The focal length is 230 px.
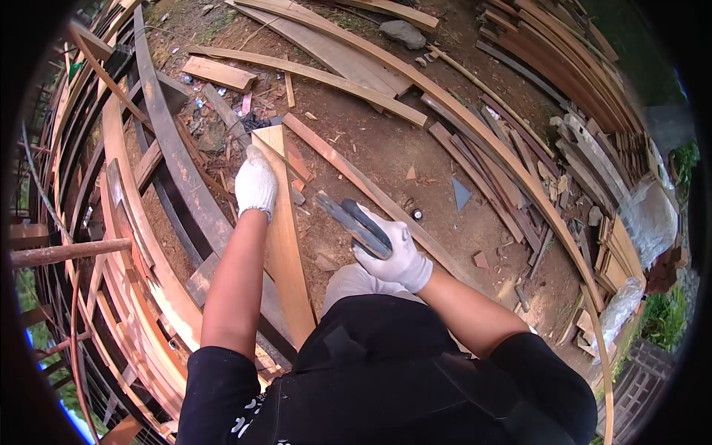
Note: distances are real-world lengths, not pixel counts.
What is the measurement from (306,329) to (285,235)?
228 millimetres

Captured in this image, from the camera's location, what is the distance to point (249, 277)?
0.970 ft

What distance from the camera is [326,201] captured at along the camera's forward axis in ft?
1.086

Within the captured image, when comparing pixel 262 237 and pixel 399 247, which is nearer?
pixel 399 247

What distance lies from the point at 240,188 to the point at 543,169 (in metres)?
1.902

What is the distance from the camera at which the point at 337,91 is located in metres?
1.309

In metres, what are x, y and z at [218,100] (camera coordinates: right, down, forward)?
(-1.029, -0.864, 1.271)

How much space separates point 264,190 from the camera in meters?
0.379

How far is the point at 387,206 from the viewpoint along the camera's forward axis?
123.0 cm

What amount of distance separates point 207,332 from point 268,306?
35.9cm

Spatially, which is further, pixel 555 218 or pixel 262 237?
pixel 555 218

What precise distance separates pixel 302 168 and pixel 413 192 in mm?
662

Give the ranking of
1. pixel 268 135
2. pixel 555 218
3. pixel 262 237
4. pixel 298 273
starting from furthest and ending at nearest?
pixel 555 218 → pixel 298 273 → pixel 268 135 → pixel 262 237

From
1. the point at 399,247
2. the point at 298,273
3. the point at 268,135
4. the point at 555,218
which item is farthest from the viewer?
the point at 555,218

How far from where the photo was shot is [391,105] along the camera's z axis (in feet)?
3.873

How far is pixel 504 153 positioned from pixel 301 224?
51.98 inches

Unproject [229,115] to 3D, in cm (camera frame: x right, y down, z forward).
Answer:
(-89.2, -71.1, 126.7)

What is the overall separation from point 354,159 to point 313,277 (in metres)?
0.741

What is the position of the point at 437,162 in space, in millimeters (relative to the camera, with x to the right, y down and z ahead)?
(472, -340, 1286)

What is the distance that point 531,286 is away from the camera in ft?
4.328

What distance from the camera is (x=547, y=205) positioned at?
45.87 inches

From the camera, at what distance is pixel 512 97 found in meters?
1.308
